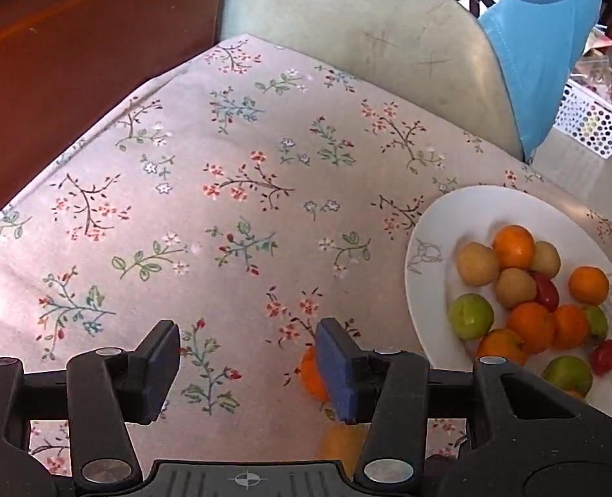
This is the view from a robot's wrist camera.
From the camera, how far is pixel <565, 269>? (in cm) 33.9
From the camera, how far is pixel <509, 64>? (in cm) 35.1
From the camera, how far is pixel <548, 47>? (in cm) 33.0
